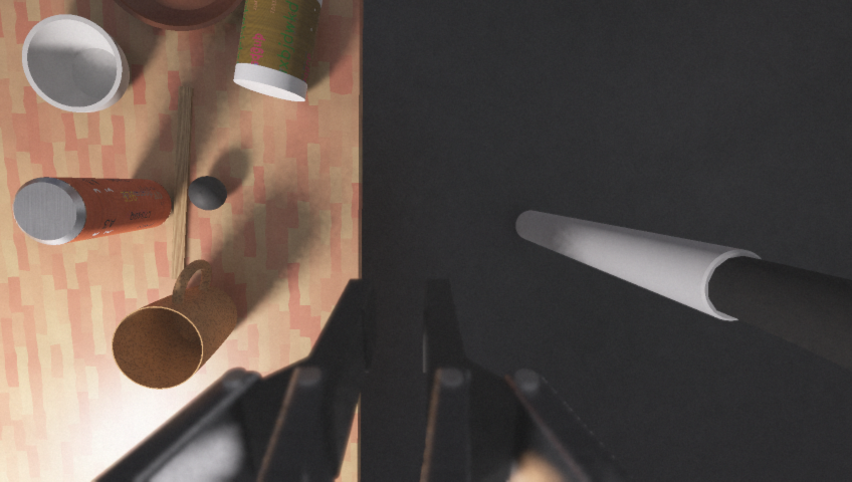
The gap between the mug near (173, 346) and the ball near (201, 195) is 5.3 cm.
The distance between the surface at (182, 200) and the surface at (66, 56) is 17.6 cm.
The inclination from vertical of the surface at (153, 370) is 2°.
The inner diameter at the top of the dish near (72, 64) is 8.0 cm.
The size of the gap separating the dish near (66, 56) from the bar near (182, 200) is 4.3 cm.
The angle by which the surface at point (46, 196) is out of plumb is 90°.
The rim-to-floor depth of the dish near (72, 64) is 3.4 cm.
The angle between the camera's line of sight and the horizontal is 81°.
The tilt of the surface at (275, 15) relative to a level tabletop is 8°.
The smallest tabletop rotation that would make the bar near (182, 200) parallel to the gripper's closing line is 83°.
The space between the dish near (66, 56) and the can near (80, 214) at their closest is 6.8 cm.
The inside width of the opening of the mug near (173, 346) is 7.8 cm.
